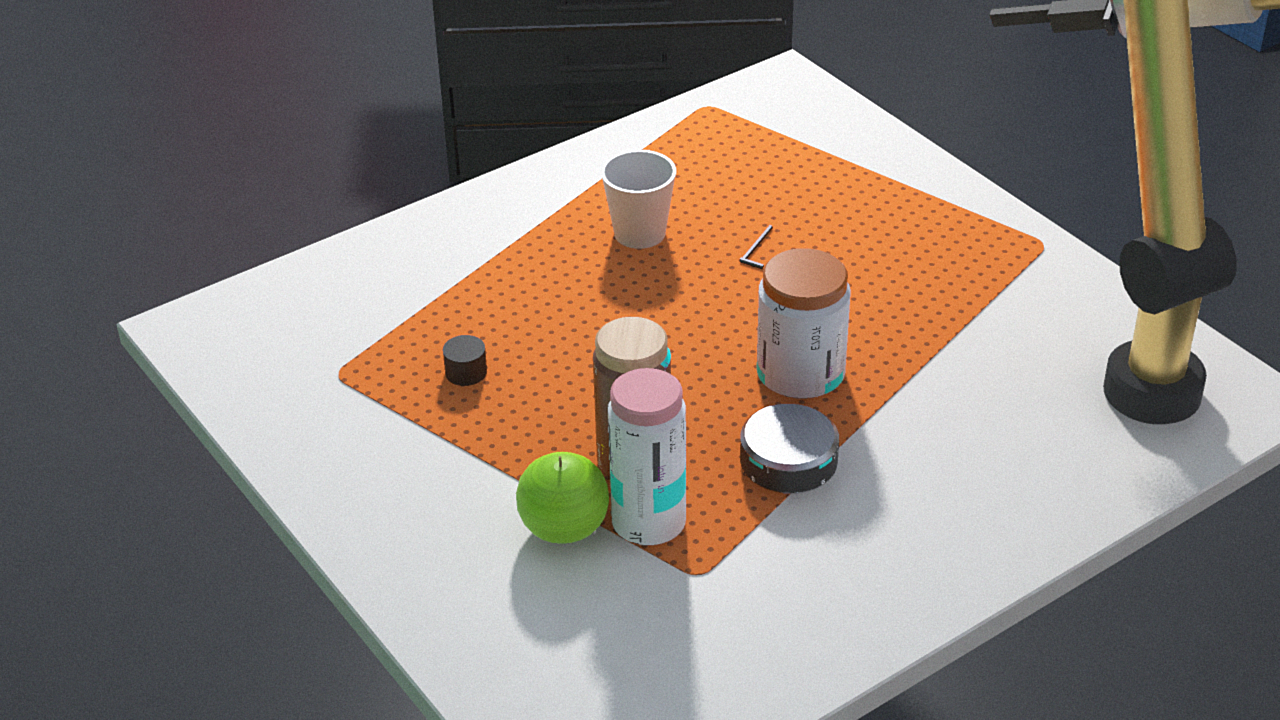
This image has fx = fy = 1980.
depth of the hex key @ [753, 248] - 1.96 m
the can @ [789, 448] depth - 1.69 m
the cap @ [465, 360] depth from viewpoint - 1.80 m
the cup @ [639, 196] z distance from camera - 1.92 m
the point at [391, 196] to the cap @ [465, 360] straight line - 1.34 m
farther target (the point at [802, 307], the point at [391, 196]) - The point at [391, 196]
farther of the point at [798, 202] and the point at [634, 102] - The point at [634, 102]
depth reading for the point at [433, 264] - 1.96 m
